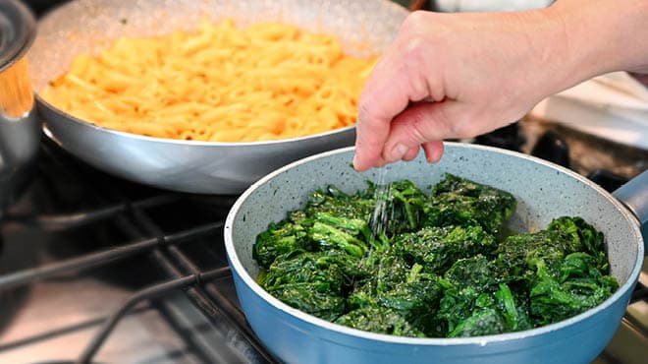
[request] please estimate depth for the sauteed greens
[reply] 713 millimetres
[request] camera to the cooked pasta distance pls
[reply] 974 millimetres
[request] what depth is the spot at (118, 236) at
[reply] 829 millimetres
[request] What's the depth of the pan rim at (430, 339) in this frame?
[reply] 610 millimetres
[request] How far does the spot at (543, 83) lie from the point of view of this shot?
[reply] 668 millimetres
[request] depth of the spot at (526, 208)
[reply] 790 millimetres
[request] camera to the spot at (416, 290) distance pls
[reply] 680 millimetres
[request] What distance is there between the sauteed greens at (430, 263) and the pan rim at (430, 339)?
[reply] 109 millimetres
